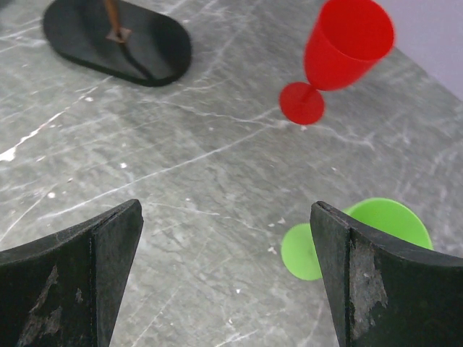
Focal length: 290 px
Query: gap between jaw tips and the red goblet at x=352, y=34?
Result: Roughly 29.0 cm.
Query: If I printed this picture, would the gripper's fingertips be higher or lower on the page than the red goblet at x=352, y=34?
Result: Lower.
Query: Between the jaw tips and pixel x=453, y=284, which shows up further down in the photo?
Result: Pixel x=453, y=284.
